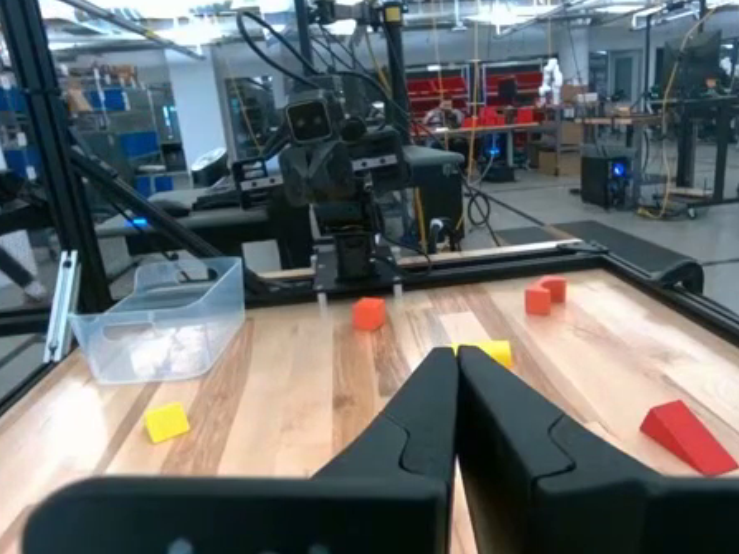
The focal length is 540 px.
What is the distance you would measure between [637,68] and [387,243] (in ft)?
16.305

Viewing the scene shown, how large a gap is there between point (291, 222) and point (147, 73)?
3733 millimetres

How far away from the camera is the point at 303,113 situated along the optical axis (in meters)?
0.586

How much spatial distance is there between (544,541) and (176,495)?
3.9 cm

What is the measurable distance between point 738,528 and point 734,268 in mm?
3920

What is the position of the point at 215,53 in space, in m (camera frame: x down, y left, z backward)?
(-1.754, 1.200, -4.298)

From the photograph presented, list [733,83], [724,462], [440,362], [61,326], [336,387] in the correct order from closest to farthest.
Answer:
[440,362]
[724,462]
[336,387]
[61,326]
[733,83]

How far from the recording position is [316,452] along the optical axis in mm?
424

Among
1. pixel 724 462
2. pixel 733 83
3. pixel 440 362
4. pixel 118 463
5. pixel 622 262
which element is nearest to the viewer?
pixel 440 362

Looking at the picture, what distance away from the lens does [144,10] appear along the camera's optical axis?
4.085 m

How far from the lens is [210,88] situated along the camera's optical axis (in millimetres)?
4350

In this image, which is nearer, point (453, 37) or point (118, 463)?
point (118, 463)

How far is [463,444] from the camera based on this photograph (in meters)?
0.088

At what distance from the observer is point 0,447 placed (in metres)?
0.482

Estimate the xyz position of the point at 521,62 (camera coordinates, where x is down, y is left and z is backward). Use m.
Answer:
(-1.913, -1.361, -4.693)

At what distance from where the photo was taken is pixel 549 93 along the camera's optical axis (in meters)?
4.749

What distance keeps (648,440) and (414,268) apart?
487 mm

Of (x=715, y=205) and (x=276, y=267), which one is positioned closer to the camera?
(x=276, y=267)

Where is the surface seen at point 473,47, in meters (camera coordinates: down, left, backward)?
(-1.979, -0.904, -4.569)

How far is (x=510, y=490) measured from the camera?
0.216 feet

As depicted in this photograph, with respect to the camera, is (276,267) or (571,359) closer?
(571,359)

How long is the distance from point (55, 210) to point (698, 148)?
5622 millimetres

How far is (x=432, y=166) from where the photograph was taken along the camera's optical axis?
130.4cm
